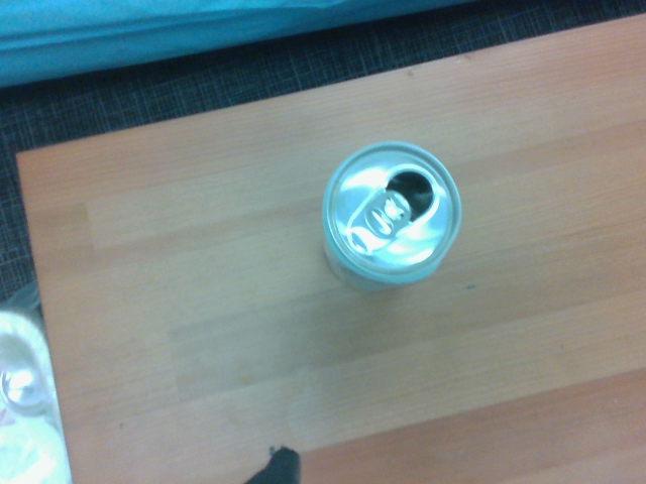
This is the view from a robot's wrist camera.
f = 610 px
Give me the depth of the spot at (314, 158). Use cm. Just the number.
36.4
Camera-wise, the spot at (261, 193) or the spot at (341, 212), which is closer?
spot at (341, 212)
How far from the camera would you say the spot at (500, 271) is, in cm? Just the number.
37.2
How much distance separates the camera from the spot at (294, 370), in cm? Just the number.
36.5
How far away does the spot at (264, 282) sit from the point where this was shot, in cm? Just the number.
36.7
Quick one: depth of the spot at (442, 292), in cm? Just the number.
37.0
